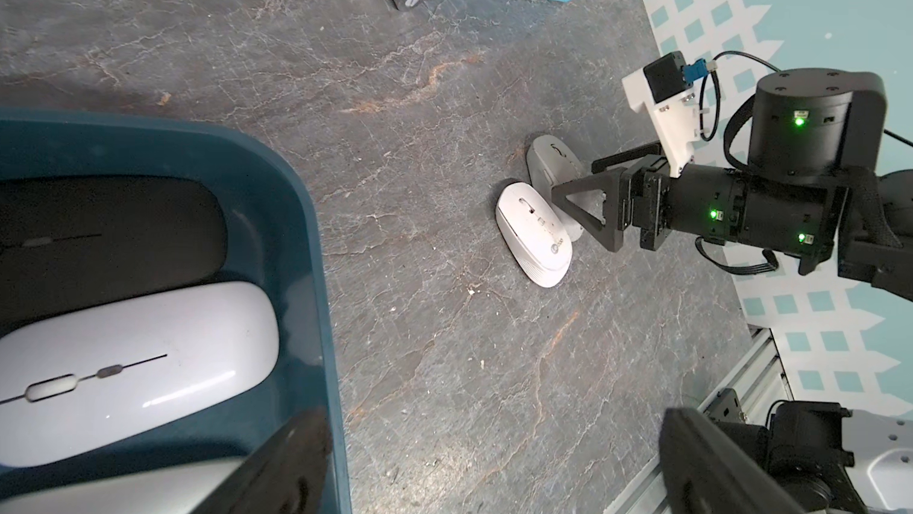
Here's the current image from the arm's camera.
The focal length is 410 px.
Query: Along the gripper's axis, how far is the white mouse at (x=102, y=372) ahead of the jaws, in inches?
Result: 2.6
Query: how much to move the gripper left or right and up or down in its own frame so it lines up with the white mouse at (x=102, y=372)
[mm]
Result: left by 171, down by 54
